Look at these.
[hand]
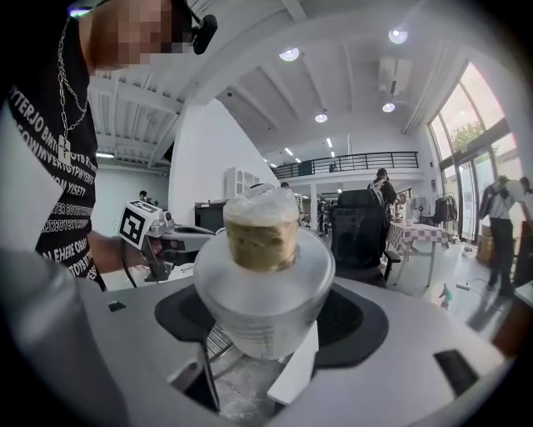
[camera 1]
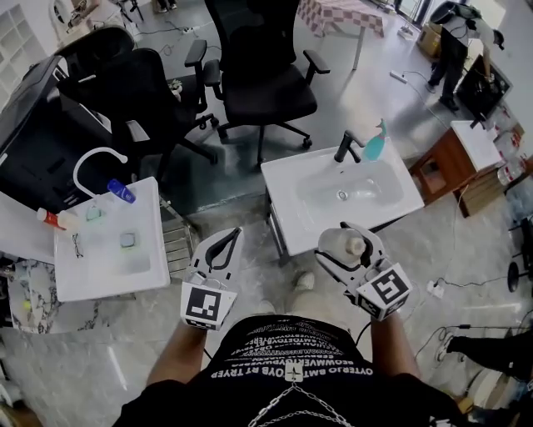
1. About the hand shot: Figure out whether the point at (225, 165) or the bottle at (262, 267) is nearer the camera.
the bottle at (262, 267)
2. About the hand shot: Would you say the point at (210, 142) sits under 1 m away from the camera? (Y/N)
N
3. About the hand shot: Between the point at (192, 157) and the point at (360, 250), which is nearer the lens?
the point at (360, 250)
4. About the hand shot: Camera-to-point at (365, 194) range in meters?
1.01 m
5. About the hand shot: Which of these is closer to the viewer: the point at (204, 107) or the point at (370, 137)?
the point at (204, 107)
